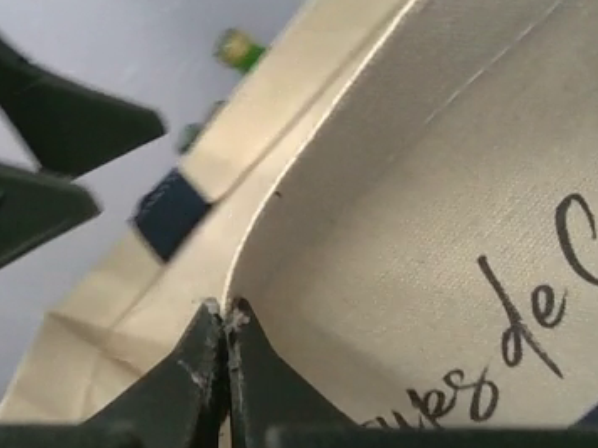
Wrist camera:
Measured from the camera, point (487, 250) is 159 mm away.
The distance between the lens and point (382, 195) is 155 mm.
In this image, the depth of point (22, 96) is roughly 313 mm.
